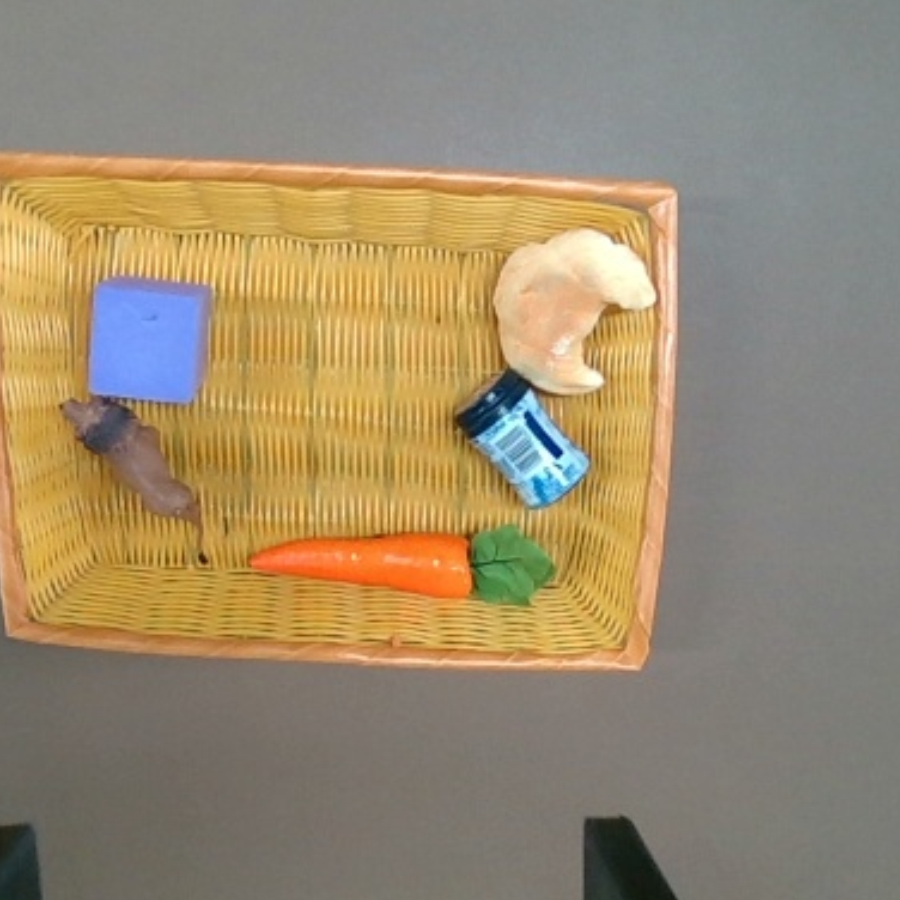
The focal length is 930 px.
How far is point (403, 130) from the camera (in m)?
0.556
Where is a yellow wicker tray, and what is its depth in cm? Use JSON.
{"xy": [353, 278], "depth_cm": 57.0}
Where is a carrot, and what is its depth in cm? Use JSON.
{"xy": [501, 566], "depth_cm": 58.0}
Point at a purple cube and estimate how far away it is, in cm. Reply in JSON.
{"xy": [149, 326], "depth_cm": 52.1}
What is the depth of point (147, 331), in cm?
52.2
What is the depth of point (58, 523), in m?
0.575
